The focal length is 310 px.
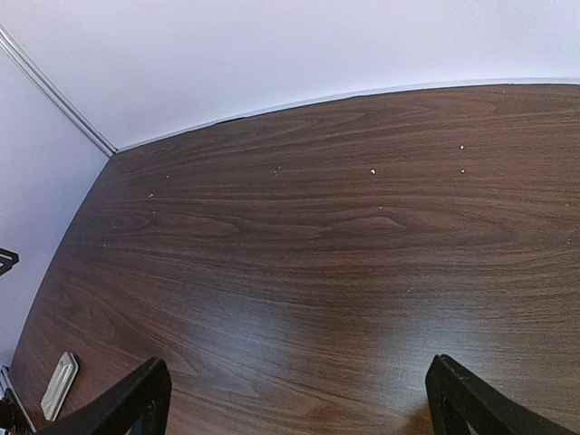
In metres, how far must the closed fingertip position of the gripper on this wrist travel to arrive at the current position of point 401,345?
0.177

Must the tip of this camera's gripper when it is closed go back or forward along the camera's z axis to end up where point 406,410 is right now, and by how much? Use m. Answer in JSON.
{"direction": "forward", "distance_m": 0.109}

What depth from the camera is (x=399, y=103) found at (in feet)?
1.330

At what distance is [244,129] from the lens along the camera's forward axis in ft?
1.745

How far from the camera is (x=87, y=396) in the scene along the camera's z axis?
33.3 centimetres

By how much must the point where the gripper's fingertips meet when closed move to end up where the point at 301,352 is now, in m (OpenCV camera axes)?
(0.005, 0.073, 0.176)

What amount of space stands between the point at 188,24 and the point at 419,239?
0.488m

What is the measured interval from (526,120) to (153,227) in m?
0.576

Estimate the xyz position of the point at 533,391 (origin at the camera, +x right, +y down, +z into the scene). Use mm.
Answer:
(188, 138, 162)

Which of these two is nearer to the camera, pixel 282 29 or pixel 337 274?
pixel 337 274

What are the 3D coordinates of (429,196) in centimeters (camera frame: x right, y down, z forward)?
(14.2, -2.1, 30.4)

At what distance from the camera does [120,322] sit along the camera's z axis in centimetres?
38.9

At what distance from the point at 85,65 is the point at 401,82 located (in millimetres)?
695

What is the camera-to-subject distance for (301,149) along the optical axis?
1.412ft

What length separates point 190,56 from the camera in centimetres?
49.5

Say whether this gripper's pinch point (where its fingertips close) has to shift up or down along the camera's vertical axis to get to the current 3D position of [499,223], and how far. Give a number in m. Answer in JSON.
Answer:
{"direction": "up", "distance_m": 0.047}

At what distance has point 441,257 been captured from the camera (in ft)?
0.862

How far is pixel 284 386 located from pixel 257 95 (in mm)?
479

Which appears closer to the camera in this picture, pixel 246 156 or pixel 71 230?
pixel 246 156

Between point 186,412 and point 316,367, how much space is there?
0.158 metres

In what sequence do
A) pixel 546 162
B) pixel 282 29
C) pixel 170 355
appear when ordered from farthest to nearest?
pixel 282 29, pixel 170 355, pixel 546 162

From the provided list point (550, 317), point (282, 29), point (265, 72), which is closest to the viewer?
point (550, 317)

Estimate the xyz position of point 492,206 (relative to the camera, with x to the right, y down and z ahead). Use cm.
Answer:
(19.9, -1.0, 26.5)

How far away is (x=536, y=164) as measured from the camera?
26.4 cm

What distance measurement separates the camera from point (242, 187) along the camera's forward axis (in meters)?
0.439

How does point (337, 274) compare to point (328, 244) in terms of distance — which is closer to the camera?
point (337, 274)

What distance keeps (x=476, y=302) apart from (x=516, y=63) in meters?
0.359
